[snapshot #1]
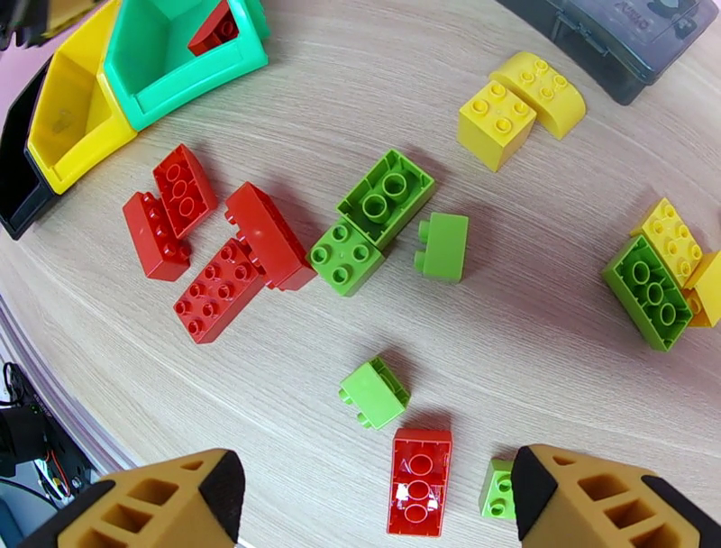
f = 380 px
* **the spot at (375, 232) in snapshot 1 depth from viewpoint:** 8 inches.
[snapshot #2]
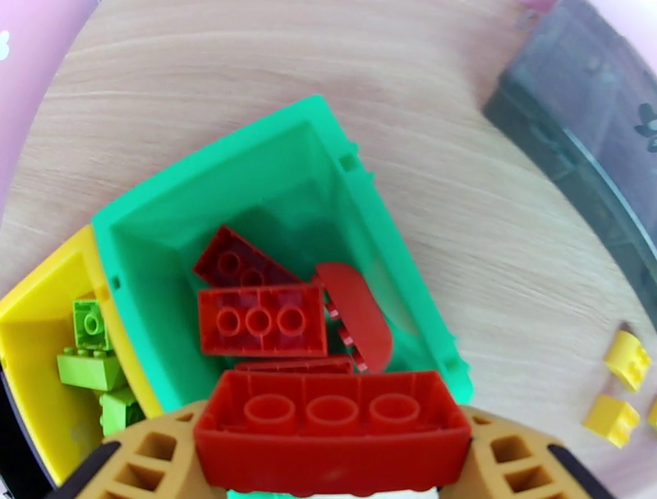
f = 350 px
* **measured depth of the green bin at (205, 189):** 6 inches.
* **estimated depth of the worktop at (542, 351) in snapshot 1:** 8 inches.
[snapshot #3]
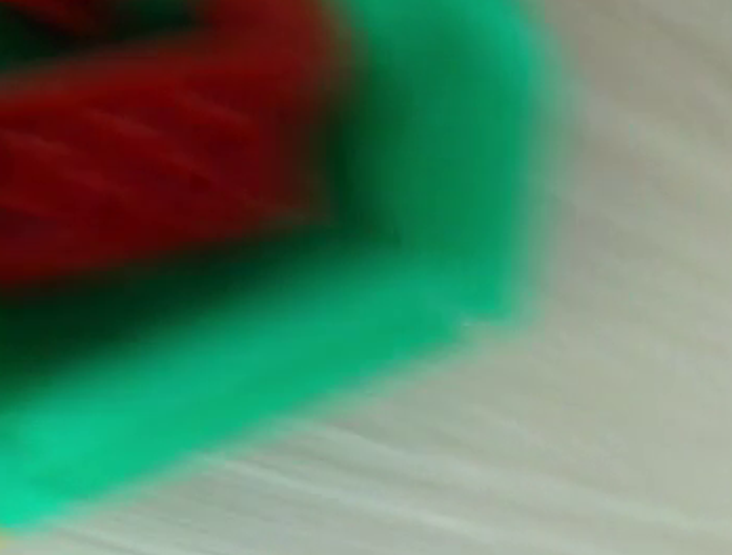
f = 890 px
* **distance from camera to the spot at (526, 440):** 9 inches.
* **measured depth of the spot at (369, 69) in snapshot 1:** 9 inches.
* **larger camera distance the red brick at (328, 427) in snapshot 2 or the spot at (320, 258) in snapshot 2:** The spot at (320, 258) in snapshot 2.
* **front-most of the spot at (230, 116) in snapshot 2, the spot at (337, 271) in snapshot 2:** The spot at (337, 271) in snapshot 2.
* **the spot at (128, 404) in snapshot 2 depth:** 7 inches.
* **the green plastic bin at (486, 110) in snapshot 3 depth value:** 6 inches.
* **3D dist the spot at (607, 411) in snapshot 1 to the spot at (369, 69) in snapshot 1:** 11 inches.
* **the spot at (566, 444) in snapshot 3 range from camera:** 9 inches.
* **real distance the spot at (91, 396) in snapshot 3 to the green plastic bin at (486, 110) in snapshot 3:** 3 inches.
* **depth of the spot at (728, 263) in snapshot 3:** 9 inches.
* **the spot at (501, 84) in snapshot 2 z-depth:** 7 inches.
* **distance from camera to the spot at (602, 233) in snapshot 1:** 8 inches.
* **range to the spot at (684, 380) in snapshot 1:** 7 inches.
